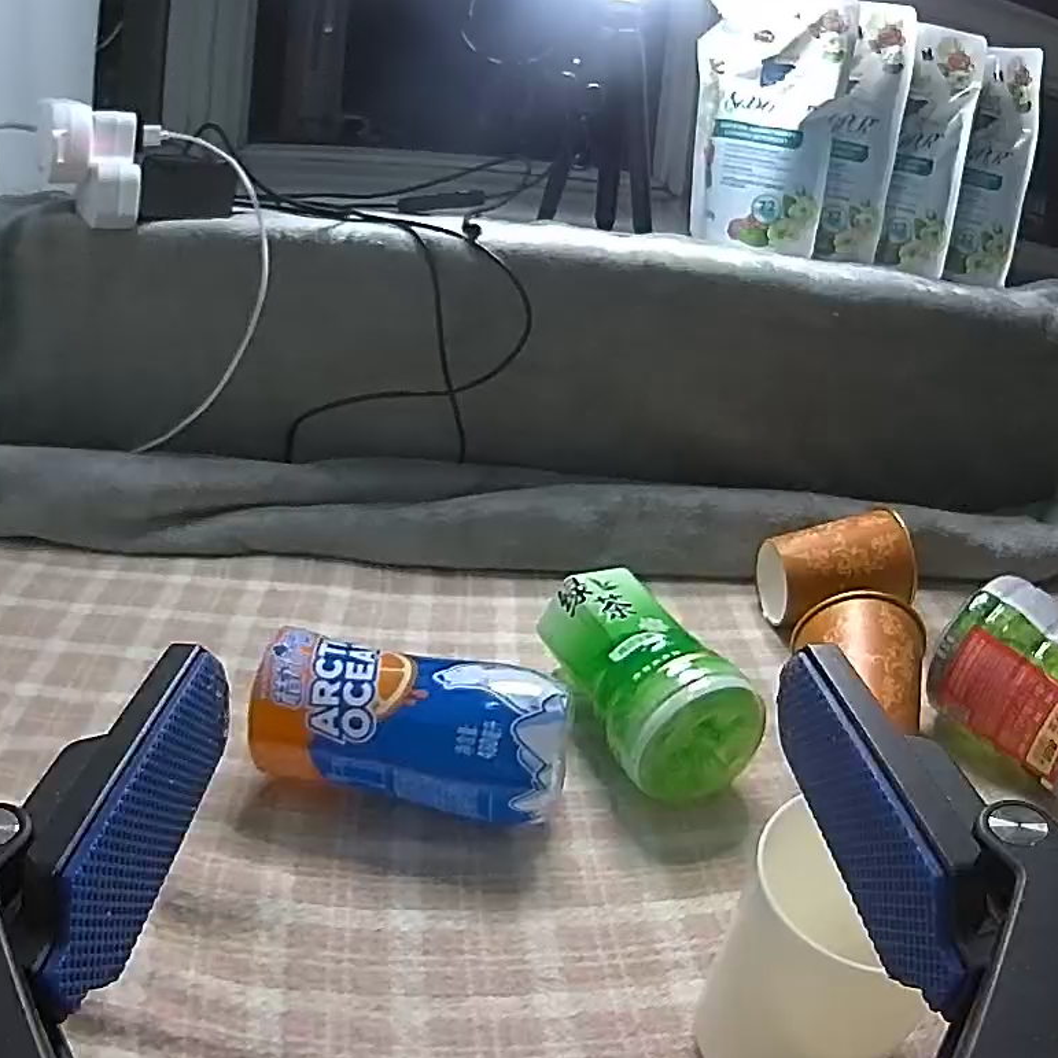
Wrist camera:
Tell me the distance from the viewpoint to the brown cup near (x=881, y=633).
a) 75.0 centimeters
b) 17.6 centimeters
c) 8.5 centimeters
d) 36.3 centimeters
d
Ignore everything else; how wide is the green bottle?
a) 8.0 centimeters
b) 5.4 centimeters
b
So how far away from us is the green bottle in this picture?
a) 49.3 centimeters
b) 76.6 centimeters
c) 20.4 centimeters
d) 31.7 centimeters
d
